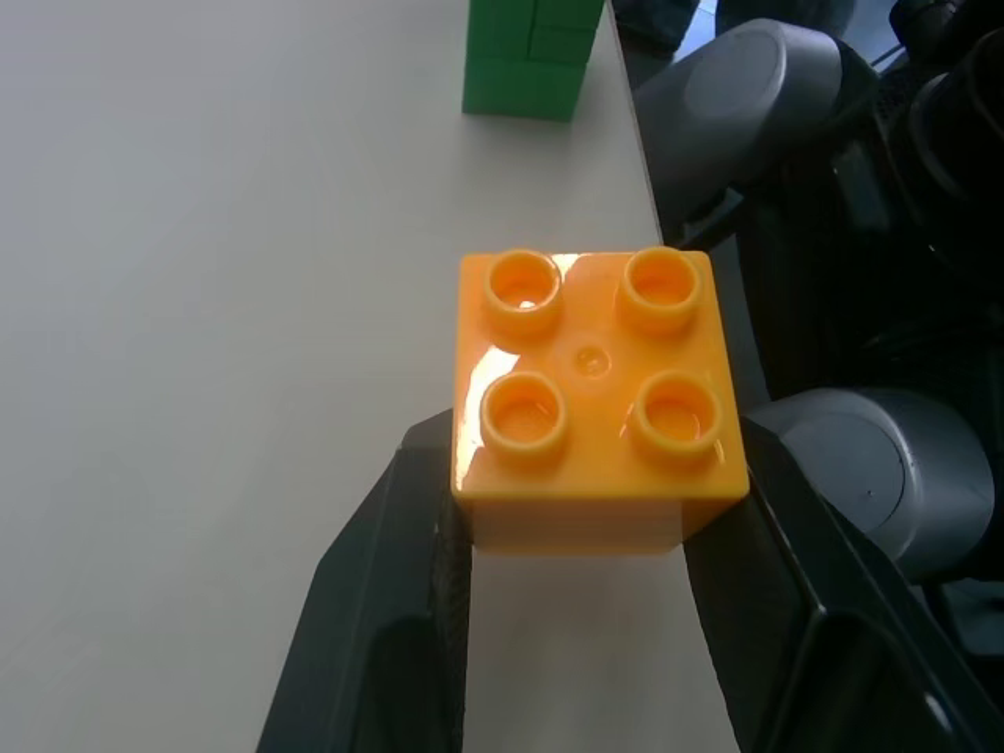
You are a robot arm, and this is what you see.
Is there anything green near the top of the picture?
Yes, something green is partly visible at the top edge.
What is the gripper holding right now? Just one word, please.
Block
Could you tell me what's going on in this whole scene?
A dark two-fingered gripper is holding a shiny orange toy block with four round studs above a pale, smooth surface. Green blocks are partly visible at the top edge. On the right, beyond the edge of the surface, there are dark shapes and silvery-grey rounded parts that look like machinery.
Could a parallel gripper set to 2 centimetres close around the yellow cube at column 598, row 392? Answer yes or no.
no
